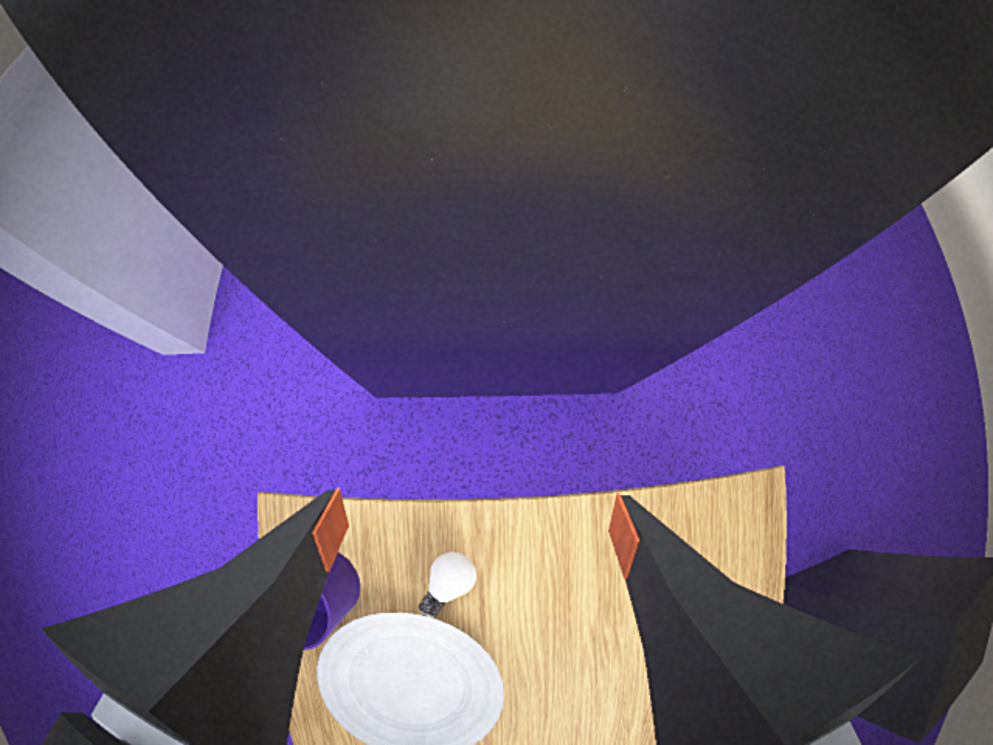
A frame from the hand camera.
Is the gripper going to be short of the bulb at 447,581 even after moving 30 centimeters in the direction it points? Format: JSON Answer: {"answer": false}
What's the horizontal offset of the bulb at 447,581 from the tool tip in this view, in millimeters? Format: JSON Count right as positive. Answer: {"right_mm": -47}
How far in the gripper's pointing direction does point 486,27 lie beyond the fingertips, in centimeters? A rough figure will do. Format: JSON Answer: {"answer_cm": 14}
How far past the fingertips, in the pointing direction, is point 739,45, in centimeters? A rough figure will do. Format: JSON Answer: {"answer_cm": 13}
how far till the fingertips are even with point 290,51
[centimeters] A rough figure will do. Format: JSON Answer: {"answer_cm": 13}
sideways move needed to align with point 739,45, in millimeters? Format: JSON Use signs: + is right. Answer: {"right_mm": 151}
